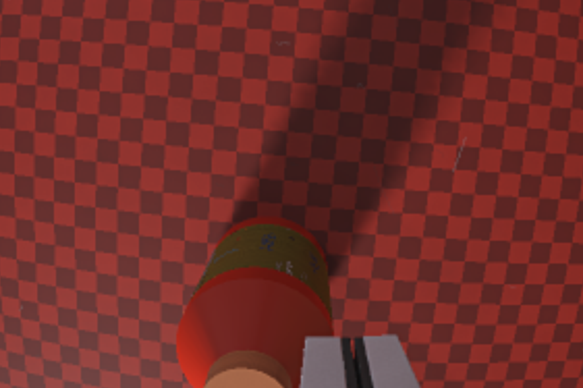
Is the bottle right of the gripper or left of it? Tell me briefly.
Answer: The bottle lies to the gripper's left.
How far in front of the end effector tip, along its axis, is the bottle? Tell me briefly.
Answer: Along the gripper's pointing direction, the bottle lies ahead of the fingertips by 7.3 centimetres.
